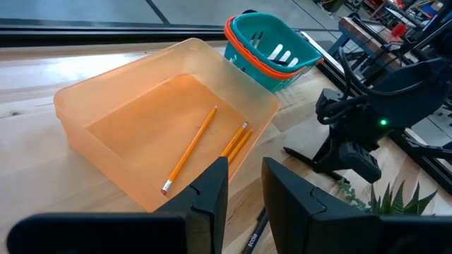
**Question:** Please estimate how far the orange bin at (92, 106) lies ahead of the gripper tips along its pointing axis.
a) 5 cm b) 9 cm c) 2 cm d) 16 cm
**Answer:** d

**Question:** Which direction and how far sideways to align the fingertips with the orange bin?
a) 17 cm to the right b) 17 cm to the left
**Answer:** b

